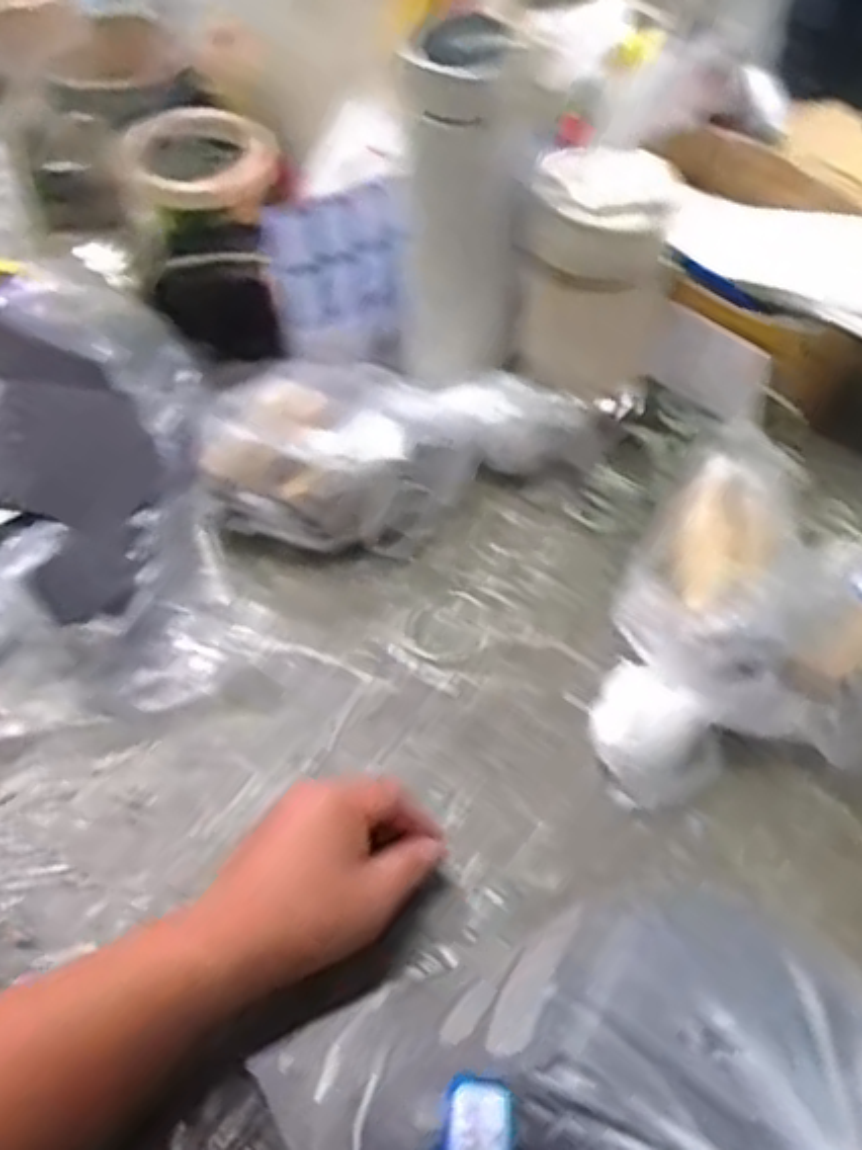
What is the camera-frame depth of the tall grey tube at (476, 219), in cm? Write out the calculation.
Edge pixels: (467, 11), (469, 377)
Physical size across the line of sight ≈ 21.7 cm
Size in the image = √((469 − 467)² + (377 − 11)²) = 366 px
Focal length ≈ 1210 px
Depth = focal length × physical size ÷ size in the image = 1210 × 21.7 ÷ 366 = 71.7 cm
